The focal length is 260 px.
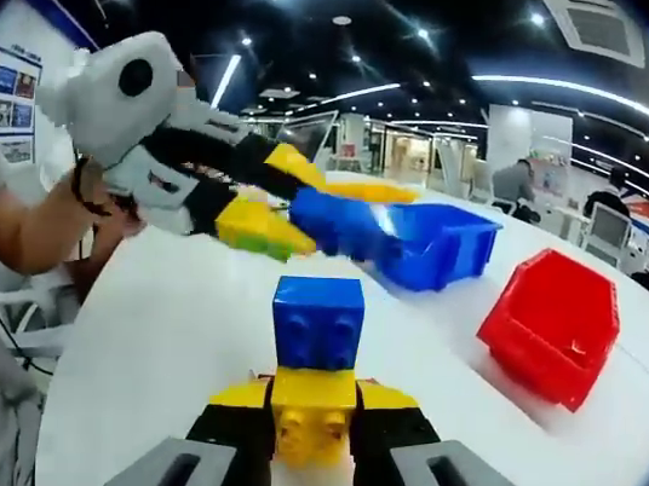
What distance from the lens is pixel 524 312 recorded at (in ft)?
0.543

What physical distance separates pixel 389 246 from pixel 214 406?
0.104 metres

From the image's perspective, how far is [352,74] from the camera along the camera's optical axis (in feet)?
12.636

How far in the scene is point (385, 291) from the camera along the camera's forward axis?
27.8 cm

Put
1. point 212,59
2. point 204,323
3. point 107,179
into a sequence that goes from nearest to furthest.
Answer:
point 107,179, point 204,323, point 212,59

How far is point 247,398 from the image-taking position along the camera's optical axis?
8.0cm

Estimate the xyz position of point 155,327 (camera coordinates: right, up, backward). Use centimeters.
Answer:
(-15.6, -7.6, -19.0)

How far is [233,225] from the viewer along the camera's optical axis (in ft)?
0.372

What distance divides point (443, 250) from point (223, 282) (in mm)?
251

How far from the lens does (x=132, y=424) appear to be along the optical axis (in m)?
0.096

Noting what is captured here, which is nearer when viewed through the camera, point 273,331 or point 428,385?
point 428,385

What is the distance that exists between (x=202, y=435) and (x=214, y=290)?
0.221 meters

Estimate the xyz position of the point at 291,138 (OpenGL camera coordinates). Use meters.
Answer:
(-0.101, 0.332, -0.757)

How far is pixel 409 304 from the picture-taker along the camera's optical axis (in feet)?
0.844

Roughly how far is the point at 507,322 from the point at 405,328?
9.6 centimetres

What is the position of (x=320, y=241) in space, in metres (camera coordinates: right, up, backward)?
(-0.002, 0.001, -0.128)

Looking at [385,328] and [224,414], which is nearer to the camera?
[224,414]

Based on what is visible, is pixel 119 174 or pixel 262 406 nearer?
pixel 262 406

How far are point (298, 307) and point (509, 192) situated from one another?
115.39 inches

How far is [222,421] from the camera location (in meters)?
0.064

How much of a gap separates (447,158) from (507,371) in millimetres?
1264

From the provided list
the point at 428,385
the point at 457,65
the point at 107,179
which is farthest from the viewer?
the point at 457,65

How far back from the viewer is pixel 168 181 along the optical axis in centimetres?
11.6
